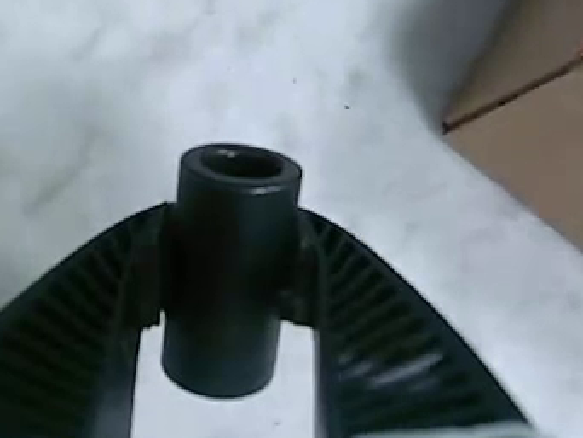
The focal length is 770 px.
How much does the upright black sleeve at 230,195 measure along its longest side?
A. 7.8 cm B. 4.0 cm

B. 4.0 cm

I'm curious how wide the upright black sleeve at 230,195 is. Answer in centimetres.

2.1 cm

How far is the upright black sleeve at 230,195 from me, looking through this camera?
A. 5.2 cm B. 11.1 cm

B. 11.1 cm

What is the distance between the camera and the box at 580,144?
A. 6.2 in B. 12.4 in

A. 6.2 in

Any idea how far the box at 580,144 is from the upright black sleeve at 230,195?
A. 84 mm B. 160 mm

A. 84 mm

